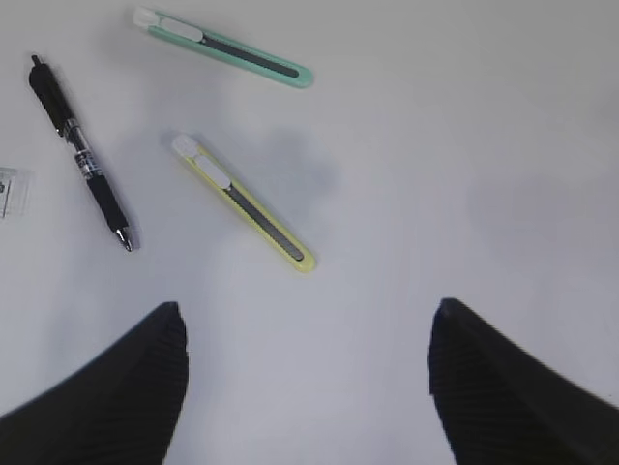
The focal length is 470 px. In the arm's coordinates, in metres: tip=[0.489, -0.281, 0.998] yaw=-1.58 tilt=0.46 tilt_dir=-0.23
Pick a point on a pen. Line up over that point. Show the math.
Pen: at (44, 82)
Going straight down, the gripper lands at: (268, 257)
Offset right in the image ≈ -0.147 m
Offset up in the image ≈ 0.117 m
Image right, in the arm's axes = (cos(yaw), sin(yaw)) = (cos(-1.58), sin(-1.58)) = (-0.009, -1.000)
Image up, in the arm's axes = (-sin(yaw), cos(yaw)) = (1.000, -0.009)
Move = offset right * image right + offset up * image up = -0.147 * (-0.009, -1.000) + 0.117 * (1.000, -0.009) = (0.118, 0.146) m
New position = tip + move = (0.489, -0.281) + (0.118, 0.146) = (0.607, -0.135) m
Distance to move = sqrt(0.118^2 + 0.146^2) = 0.188 m
Already lined up (within 0.02 m)? 0.188 >= 0.02, so no
